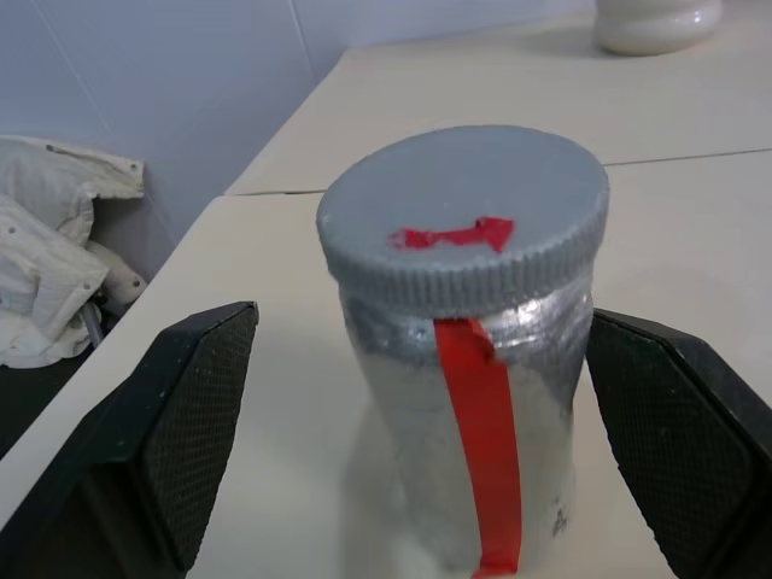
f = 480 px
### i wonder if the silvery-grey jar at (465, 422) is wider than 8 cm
No

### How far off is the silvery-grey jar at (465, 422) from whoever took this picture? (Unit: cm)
7.6 cm.

